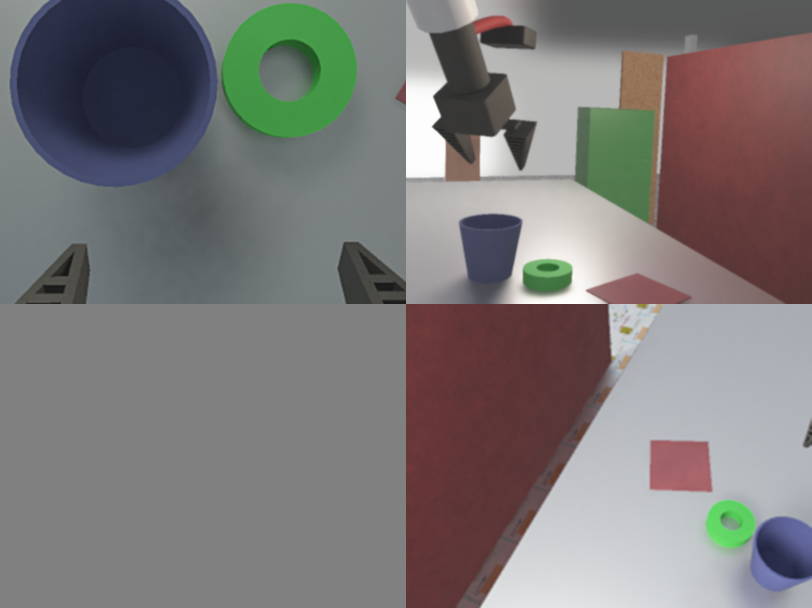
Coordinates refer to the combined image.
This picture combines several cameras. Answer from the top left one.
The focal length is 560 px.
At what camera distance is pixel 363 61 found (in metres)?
0.313

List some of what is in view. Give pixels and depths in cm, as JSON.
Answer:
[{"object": "cup", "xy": [113, 82], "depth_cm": 30.7}]

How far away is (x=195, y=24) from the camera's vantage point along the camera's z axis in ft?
0.768

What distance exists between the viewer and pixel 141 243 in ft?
1.026

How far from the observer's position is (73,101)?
0.294 m
